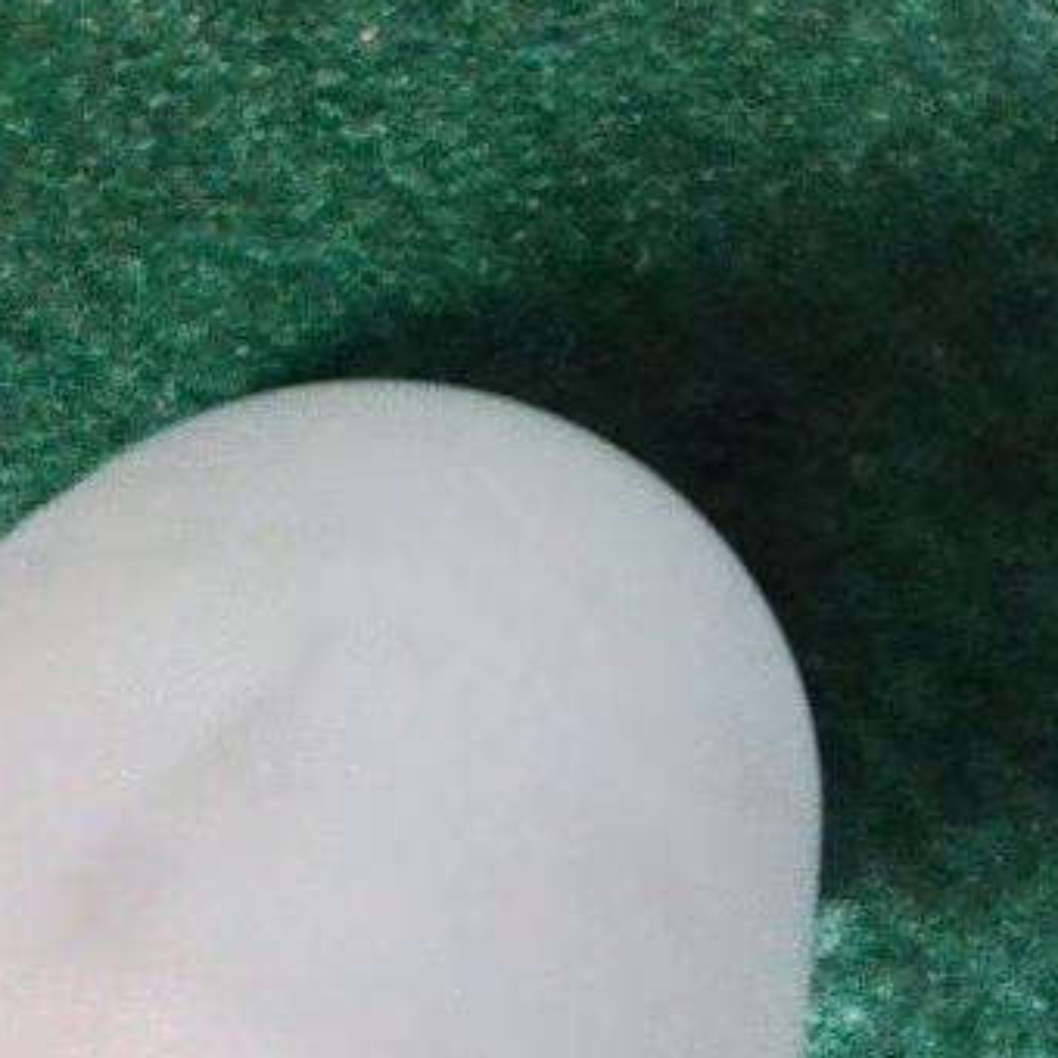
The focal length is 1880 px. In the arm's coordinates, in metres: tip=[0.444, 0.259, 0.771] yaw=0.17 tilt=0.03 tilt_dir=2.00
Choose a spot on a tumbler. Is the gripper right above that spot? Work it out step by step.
Tumbler: pixel (300, 807)
Going straight down, the gripper lands at: (851, 597)
Gap right in the picture: about -0.028 m
Gap up in the picture: about 0.023 m (measured in the arm's xy plane; from this camera angle, the point appears below the landing spot)
Picture right, in the arm's axes = (cos(yaw), sin(yaw)) = (cos(0.17), sin(0.17)) = (0.986, 0.169)
Picture up, in the arm's axes = (-sin(yaw), cos(yaw)) = (-0.169, 0.986)
Move = gap right * picture right + gap up * picture up = -0.028 * (0.986, 0.169) + 0.023 * (-0.169, 0.986) = (-0.031, 0.018) m
New position = tip + move = (0.444, 0.259) + (-0.031, 0.018) = (0.413, 0.277) m
Length of the move = sqrt((-0.031)^2 + 0.018^2) = 0.036 m
Lined up (within 0.02 m)? 0.036 >= 0.02, so no
